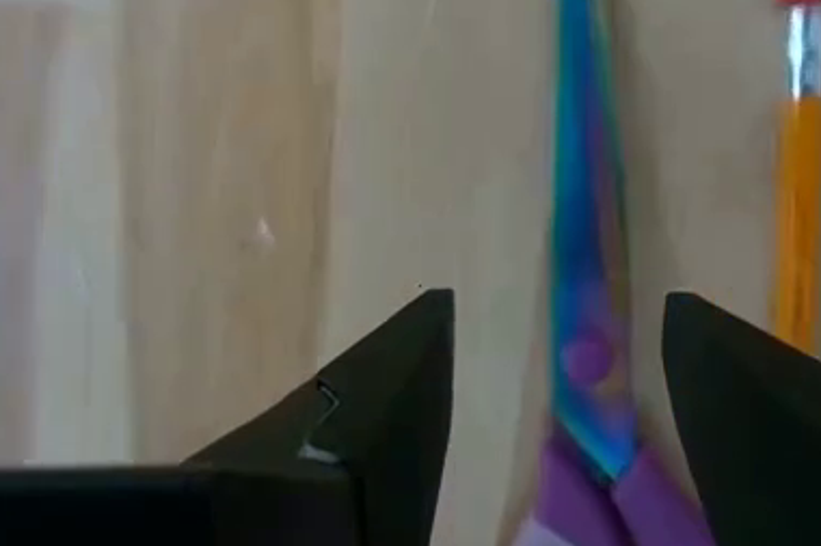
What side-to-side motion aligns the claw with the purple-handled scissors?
right by 0.6in
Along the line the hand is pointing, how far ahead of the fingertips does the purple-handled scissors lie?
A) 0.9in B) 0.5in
A
